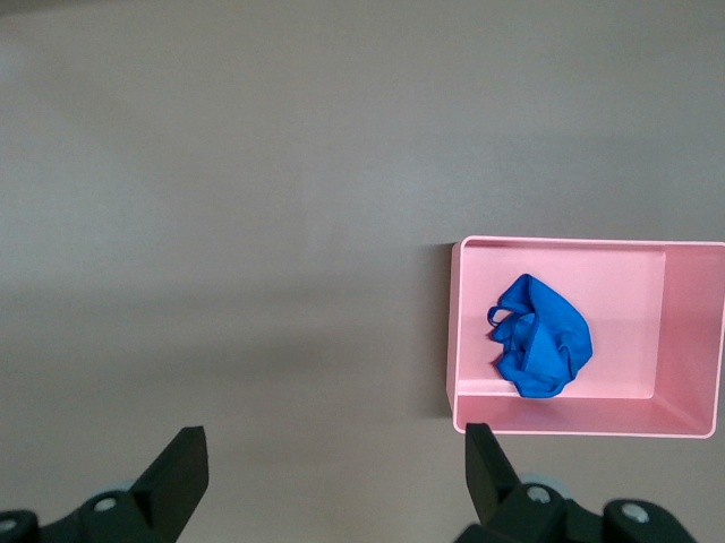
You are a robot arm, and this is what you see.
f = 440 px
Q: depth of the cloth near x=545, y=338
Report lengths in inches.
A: 22.6 in.
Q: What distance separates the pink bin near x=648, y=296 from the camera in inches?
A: 24.3 in.
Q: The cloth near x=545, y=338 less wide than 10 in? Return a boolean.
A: True
